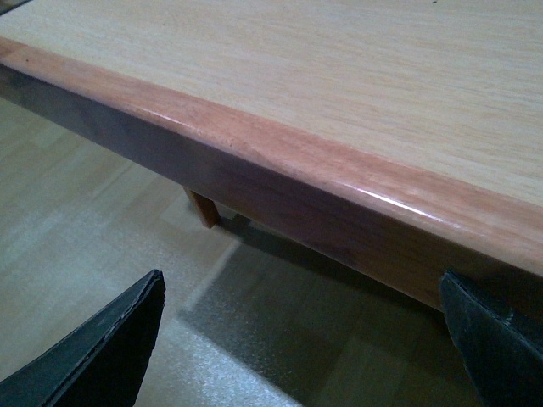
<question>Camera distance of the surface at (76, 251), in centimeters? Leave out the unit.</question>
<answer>100.2</answer>
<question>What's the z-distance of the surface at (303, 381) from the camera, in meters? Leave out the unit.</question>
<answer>0.721</answer>
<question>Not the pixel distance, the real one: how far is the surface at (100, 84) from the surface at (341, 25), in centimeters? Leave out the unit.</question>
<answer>13.8</answer>
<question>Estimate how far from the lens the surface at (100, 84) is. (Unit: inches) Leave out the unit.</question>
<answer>6.3</answer>
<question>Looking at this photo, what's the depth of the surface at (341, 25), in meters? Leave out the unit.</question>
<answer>0.199</answer>
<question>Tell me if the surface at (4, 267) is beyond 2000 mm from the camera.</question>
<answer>No</answer>
